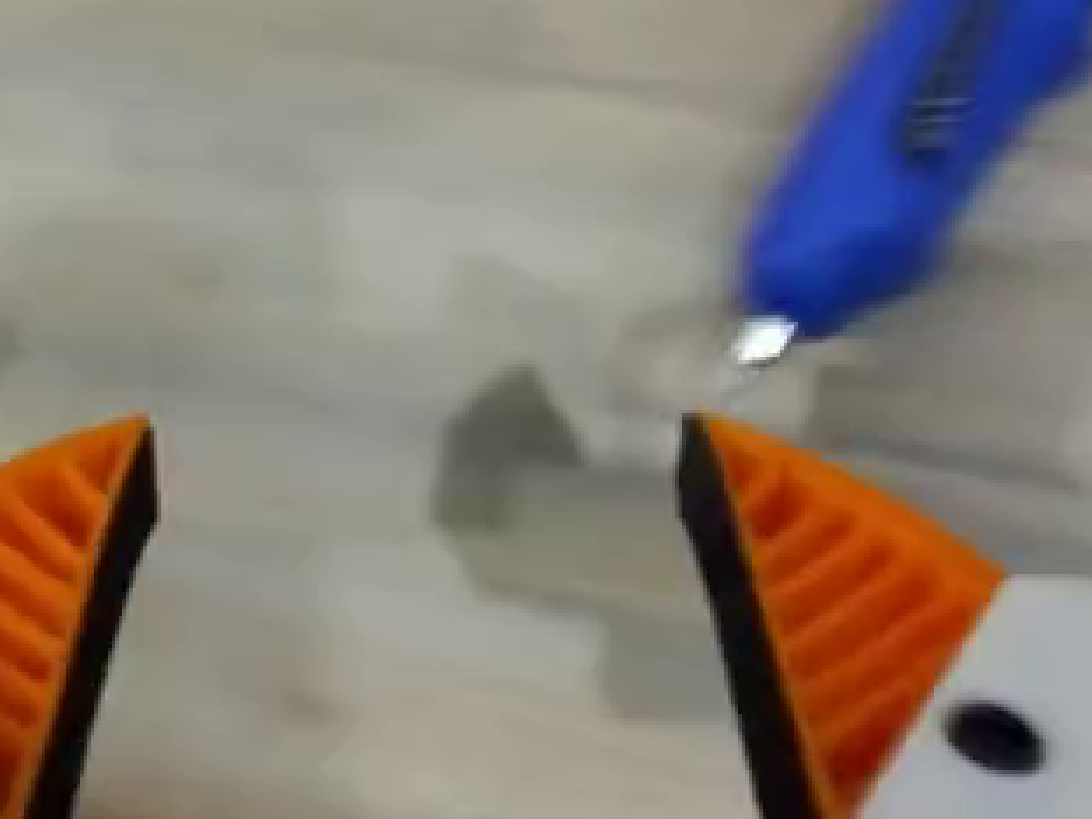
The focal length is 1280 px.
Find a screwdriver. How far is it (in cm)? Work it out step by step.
Pixel: (992, 22)
Edge pixels: (877, 3), (1045, 104)
Size in the image = √((1045 - 877)² + (104 - 3)²) = 196 px
Actual size ≈ 4.9 cm
Depth = focal length × actual size / size in the image = 1280 × 4.9 / 196 = 32.0 cm
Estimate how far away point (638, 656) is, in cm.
38.9
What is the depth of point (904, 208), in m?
0.323
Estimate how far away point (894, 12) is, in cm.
33.2
